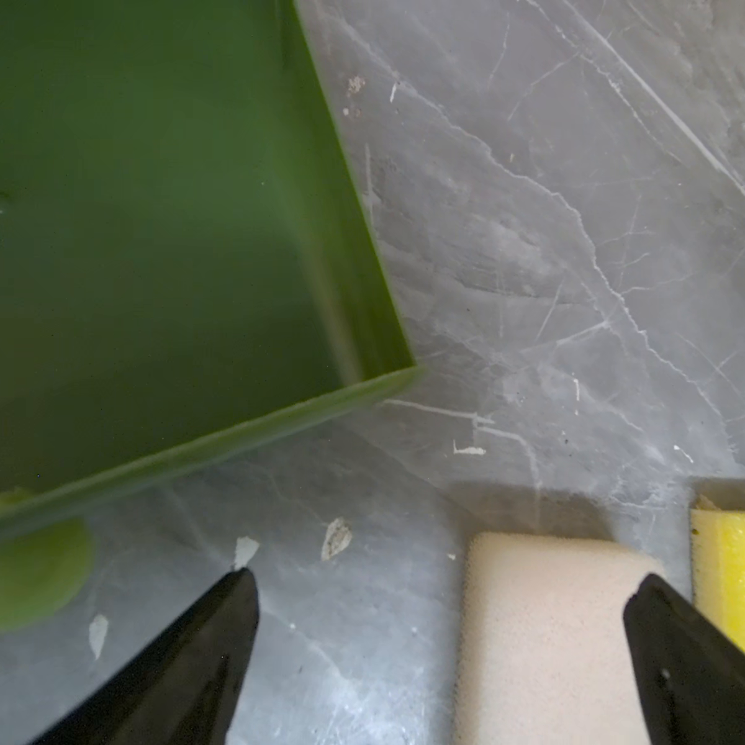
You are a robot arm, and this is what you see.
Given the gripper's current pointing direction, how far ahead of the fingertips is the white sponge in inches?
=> Approx. 0.6 inches
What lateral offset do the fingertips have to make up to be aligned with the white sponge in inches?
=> 1.4 inches right
